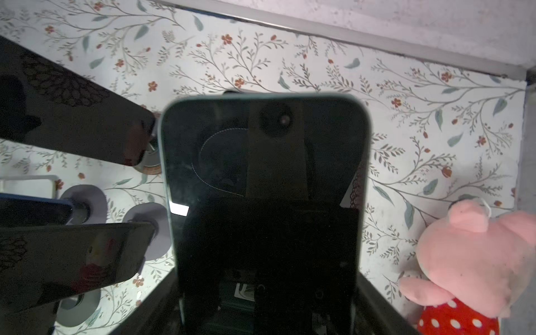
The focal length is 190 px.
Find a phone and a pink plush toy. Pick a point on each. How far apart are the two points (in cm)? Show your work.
Phone: at (62, 113), depth ≈ 17.5 cm
Pink plush toy: at (475, 253), depth ≈ 21.1 cm
Difference in the image plane ≈ 44.9 cm
Depth difference = 21.1 − 17.5 = 3.6 cm
Total distance = √(difference in the image plane² + depth difference²) = √(44.9² + 3.6²) = 45.0 cm
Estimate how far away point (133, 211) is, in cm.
29.8
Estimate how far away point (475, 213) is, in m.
0.220
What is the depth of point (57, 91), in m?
0.169
